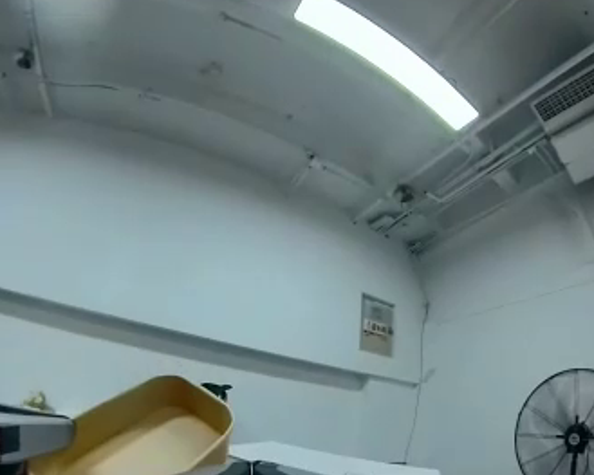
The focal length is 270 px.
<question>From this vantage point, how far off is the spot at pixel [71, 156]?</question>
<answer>181.6cm</answer>
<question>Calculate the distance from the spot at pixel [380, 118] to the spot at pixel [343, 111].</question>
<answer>30.3cm</answer>
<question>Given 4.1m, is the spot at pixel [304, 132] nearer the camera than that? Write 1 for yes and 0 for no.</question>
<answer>1</answer>
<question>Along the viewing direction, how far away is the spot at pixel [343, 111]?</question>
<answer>232.0cm</answer>
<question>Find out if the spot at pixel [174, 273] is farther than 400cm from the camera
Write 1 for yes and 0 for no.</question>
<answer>0</answer>
